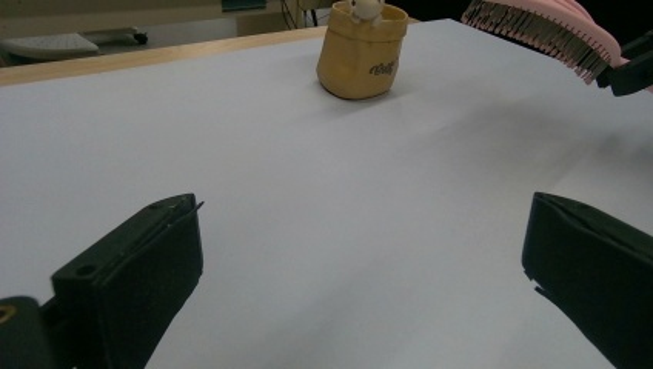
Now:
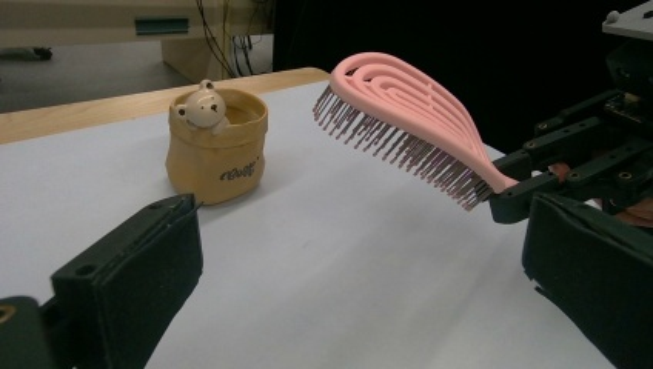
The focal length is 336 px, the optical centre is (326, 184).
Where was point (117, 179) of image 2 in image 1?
[278, 81]
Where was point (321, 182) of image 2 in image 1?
[442, 91]
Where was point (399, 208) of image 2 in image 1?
[518, 112]
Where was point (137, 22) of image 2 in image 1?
[223, 1]
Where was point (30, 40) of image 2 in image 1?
[140, 21]
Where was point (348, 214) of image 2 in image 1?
[473, 113]
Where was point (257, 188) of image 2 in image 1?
[389, 92]
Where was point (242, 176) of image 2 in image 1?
[385, 72]
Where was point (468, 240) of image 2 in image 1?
[592, 137]
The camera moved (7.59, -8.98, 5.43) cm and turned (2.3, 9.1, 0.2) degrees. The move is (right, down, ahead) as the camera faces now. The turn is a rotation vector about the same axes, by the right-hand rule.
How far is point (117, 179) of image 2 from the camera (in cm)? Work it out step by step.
Match in image 1: (278, 81)
Lens distortion: small
With the camera's turn undone = (278, 81) rotated by (-2.3, -9.1, -0.2) degrees = (222, 92)
Disparity in x = 222 − 117 = 105 px
Pixels from centre = 222 − 326 = -104 px
Depth = (focal length × move right − pixels from centre × move ahead) / disparity = (336 × 7.59 − (-104) × 5.43) / 105 = (2550.24 − (-564.72)) / 105 = 3114.96 / 105 = 29.7 cm
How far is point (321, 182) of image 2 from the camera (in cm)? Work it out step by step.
Match in image 1: (442, 91)
Lens distortion: small
With the camera's turn undone = (442, 91) rotated by (-2.3, -9.1, -0.2) degrees = (384, 109)
Disparity in y = 109 − 182 = -73 px
Pixels from centre = 109 − 184 = -75 px
Depth = (focal length × move down − pixels from centre × move ahead) / disparity = (336 × (-8.98) − (-75) × 5.43) / (-73) = (-3017.28 − (-407.25)) / (-73) = -2610.03 / (-73) = 35.8 cm
